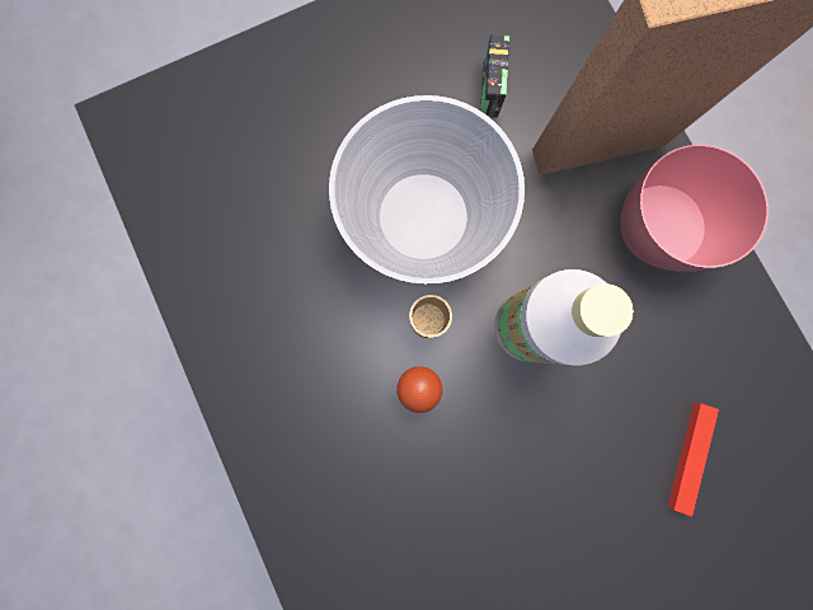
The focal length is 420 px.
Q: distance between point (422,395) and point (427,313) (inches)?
3.1
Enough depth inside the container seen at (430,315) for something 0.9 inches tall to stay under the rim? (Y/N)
Y
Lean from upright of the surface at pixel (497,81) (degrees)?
90
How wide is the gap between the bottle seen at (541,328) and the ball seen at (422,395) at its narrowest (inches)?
2.5
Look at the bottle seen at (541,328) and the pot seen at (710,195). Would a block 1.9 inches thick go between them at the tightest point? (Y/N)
Y
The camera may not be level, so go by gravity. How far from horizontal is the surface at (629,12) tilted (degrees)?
90
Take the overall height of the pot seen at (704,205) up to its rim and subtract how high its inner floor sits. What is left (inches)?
2.2
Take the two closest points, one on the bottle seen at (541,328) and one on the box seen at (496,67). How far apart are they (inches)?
6.9
